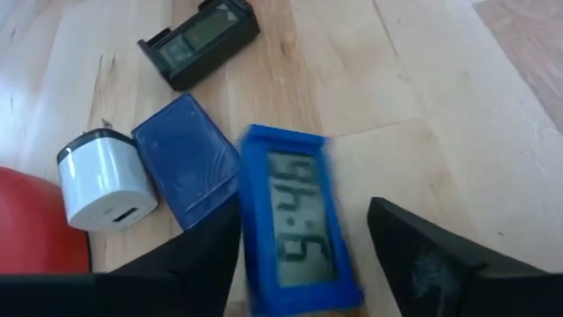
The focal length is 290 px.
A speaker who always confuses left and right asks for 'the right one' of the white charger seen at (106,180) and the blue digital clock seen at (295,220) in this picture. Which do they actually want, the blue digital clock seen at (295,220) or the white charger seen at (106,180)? The white charger.
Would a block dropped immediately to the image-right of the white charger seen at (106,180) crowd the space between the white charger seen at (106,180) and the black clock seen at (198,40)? Yes.
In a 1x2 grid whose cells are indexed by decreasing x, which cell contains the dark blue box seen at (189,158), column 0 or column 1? Column 1.
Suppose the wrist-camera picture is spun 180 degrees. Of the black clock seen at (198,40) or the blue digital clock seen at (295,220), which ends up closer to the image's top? The blue digital clock.
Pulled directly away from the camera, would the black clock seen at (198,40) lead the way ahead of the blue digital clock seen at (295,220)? Yes.
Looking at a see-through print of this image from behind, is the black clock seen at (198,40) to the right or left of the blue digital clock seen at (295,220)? Right.
